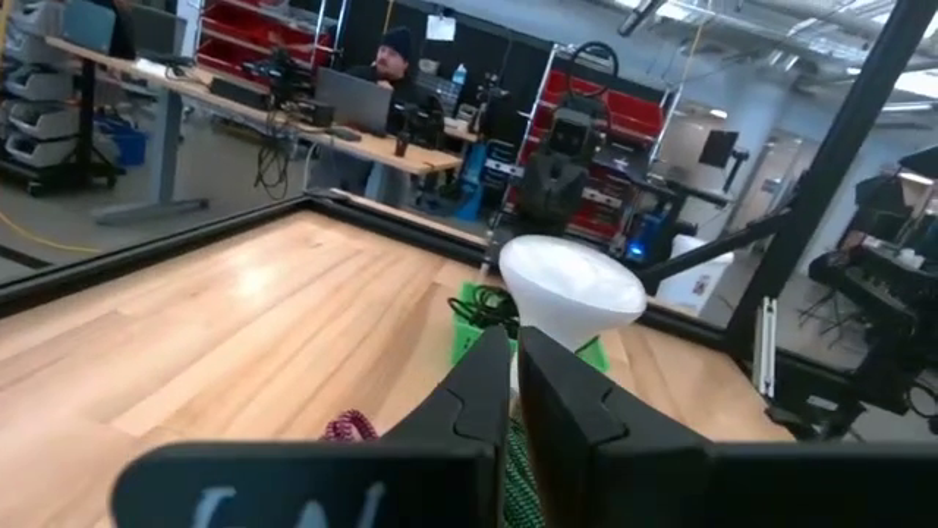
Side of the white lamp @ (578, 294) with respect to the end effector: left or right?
right
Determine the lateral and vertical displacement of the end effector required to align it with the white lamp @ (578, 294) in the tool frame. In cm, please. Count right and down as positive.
(4.8, 4.8)
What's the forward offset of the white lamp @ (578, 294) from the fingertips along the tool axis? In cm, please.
14.6
